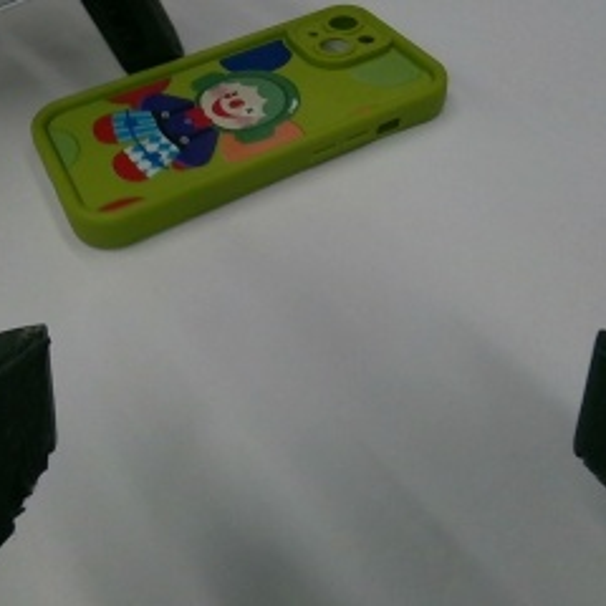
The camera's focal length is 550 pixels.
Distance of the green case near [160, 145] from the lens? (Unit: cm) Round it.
20 centimeters
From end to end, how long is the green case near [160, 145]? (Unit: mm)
148 millimeters
